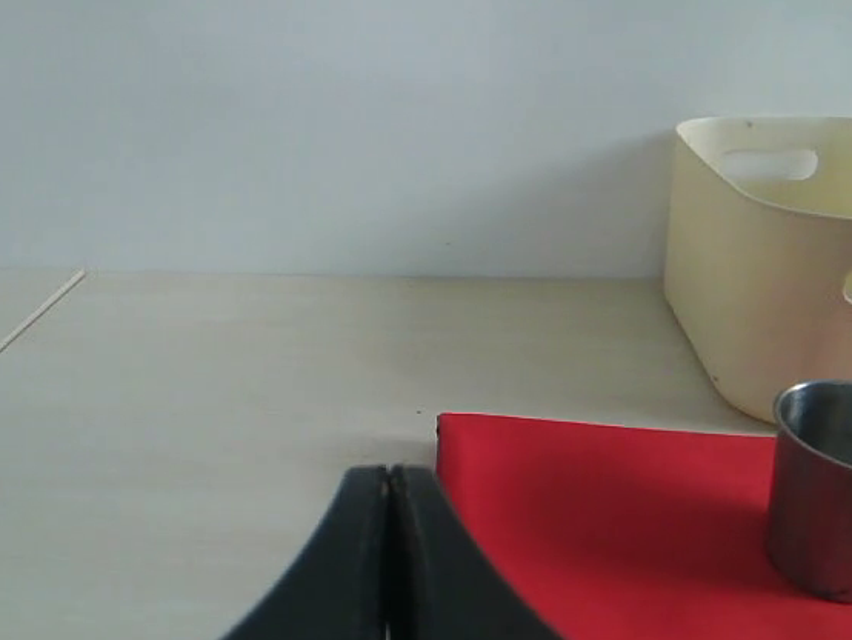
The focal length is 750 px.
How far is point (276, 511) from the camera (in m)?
0.42
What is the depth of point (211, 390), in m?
0.54
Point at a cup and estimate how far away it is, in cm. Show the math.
Pixel: (829, 490)
Edges: (824, 380), (824, 599)
Apparent size = 599 − 380 = 219 px
Actual size ≈ 10.4 cm
Depth = focal length × actual size ÷ apparent size = 750 × 10.4 ÷ 219 = 35.6 cm
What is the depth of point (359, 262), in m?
0.71
